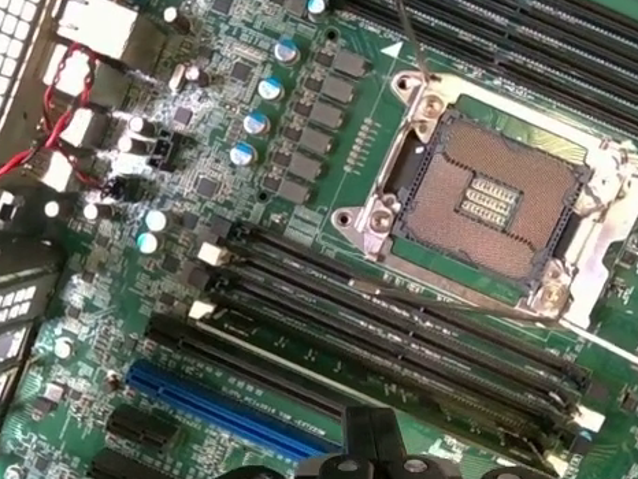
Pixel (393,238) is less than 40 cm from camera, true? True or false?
true

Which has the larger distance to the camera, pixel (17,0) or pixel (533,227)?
pixel (533,227)

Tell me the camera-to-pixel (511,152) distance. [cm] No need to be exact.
20 cm

